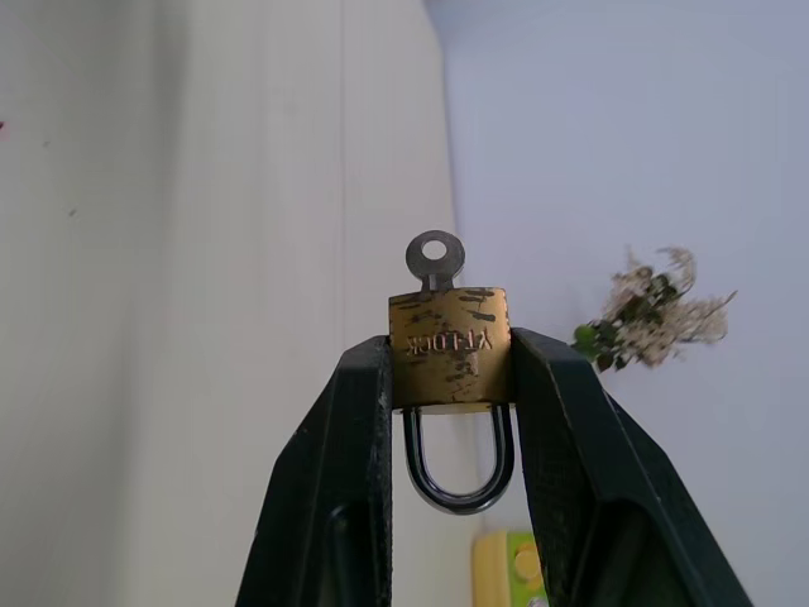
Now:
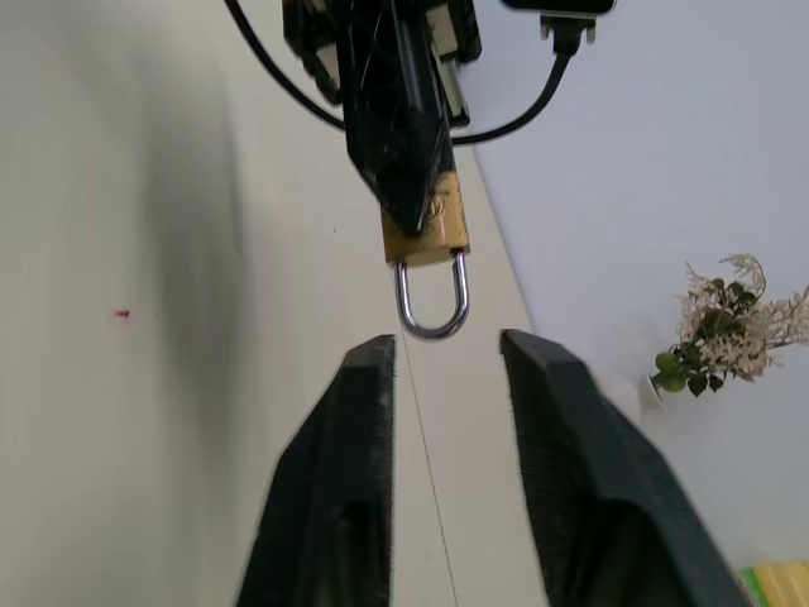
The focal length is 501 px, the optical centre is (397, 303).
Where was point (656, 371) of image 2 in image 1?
[573, 341]
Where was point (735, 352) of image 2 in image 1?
[648, 339]
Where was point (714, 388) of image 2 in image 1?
[617, 368]
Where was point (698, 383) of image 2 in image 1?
[606, 360]
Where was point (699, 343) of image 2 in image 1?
[617, 324]
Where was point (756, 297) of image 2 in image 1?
[680, 293]
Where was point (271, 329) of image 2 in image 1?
[197, 202]
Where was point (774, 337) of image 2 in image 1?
[684, 332]
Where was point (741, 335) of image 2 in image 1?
[658, 325]
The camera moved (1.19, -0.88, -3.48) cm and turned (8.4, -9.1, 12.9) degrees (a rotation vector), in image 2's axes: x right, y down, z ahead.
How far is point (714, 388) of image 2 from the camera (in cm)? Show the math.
In image 1: (617, 368)
Lens distortion: small
With the camera's turn undone = (617, 368) rotated by (-8.4, 9.1, -12.9) degrees = (746, 387)
Parallax in x = 746 − 714 = 32 px
Pixels from centre = 746 − 397 = 349 px
Depth = (focal length × move right − pixels from centre × move ahead) ÷ parallax = (501 × 1.19 − 349 × (-3.48)) ÷ 32 = (596.19 − (-1214.52)) ÷ 32 = 1810.71 ÷ 32 = 56.6 cm
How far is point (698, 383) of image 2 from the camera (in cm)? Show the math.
In image 1: (606, 360)
Lens distortion: small
With the camera's turn undone = (606, 360) rotated by (-8.4, 9.1, -12.9) degrees = (730, 380)
Parallax in x = 730 − 698 = 32 px
Pixels from centre = 730 − 397 = 333 px
Depth = (focal length × move right − pixels from centre × move ahead) ÷ parallax = (501 × 1.19 − 333 × (-3.48)) ÷ 32 = (596.19 − (-1158.84)) ÷ 32 = 1755.03 ÷ 32 = 54.8 cm
